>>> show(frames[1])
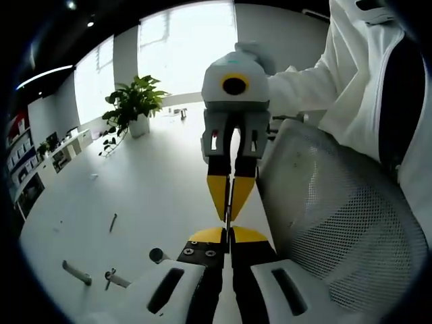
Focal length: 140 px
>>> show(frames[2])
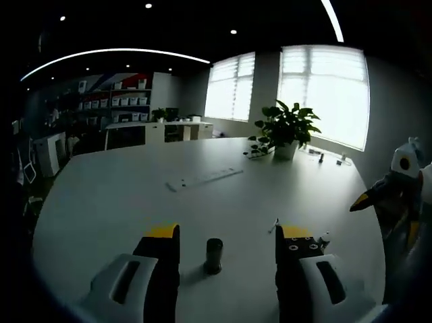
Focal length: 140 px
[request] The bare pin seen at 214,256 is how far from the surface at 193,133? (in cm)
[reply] 327.9
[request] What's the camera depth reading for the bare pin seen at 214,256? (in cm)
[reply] 14.4
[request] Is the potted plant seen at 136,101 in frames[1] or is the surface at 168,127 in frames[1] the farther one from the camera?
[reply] surface at 168,127 in frames[1]
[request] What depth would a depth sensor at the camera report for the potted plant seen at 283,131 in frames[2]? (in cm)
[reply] 74.5
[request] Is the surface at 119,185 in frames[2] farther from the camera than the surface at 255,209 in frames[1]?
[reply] Yep
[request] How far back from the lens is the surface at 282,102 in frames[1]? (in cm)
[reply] 21.2
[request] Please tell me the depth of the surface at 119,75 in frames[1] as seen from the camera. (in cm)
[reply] 171.8
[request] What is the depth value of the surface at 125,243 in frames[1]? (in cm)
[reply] 18.7
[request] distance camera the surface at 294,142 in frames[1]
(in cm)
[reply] 25.3
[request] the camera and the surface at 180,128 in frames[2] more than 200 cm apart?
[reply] Yep
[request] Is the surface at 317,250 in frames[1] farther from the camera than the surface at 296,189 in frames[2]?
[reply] Nope
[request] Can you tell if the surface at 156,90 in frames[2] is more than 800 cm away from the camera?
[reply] Nope
